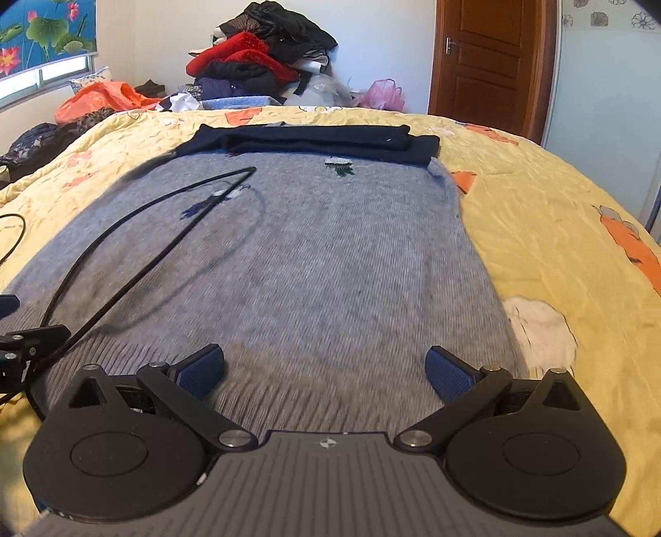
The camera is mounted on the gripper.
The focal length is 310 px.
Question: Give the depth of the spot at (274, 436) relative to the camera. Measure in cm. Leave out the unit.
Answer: 5.7

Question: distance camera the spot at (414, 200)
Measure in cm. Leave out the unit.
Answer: 27.6

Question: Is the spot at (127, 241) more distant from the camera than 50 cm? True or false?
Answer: False

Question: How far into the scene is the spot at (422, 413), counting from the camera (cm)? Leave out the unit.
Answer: 11.8

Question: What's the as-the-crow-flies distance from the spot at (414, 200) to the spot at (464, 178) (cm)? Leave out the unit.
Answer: 11.1

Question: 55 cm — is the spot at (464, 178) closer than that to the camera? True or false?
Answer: True

